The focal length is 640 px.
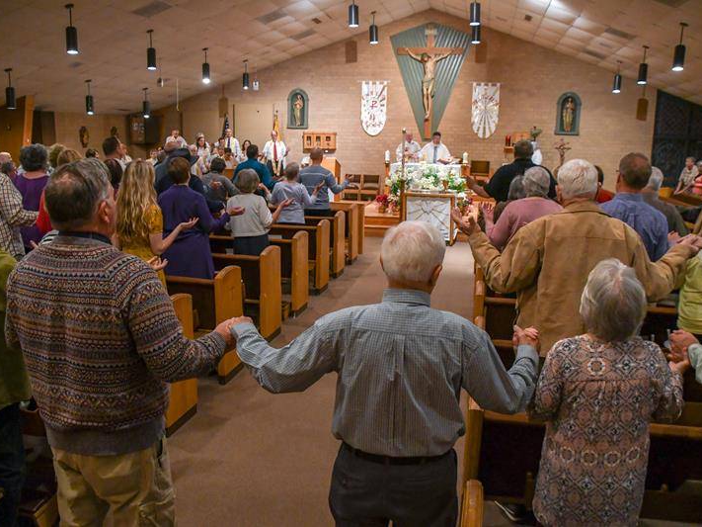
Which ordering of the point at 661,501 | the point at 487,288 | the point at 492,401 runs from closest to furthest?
the point at 492,401, the point at 661,501, the point at 487,288

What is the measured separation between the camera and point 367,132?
617 inches

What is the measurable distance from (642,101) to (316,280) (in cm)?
1080

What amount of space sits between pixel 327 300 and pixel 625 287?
4.95m

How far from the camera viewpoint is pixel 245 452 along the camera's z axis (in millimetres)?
3432

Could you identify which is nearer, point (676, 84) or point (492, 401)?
point (492, 401)

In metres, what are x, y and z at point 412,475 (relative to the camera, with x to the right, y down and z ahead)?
(0.16, 0.54, 1.63)

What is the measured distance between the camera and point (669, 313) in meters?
3.56

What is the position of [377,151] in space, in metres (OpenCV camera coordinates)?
(0.66, -2.75, 15.67)

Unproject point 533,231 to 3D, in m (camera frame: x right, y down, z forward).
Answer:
(0.73, -0.13, 2.54)

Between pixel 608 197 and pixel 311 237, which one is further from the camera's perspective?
pixel 311 237

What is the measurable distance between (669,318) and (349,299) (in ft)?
11.5

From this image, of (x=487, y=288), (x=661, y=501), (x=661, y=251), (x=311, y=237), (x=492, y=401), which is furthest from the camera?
(x=311, y=237)

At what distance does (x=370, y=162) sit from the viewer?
15757mm

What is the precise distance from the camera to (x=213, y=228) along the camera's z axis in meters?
4.39

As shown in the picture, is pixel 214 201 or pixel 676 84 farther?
pixel 676 84

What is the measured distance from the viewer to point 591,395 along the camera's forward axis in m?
1.72

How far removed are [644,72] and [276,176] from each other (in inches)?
281

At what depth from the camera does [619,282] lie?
1705 millimetres

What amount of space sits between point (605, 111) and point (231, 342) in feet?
47.5

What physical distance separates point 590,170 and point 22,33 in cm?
912

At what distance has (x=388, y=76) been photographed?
50.2ft

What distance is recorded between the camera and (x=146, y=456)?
190cm
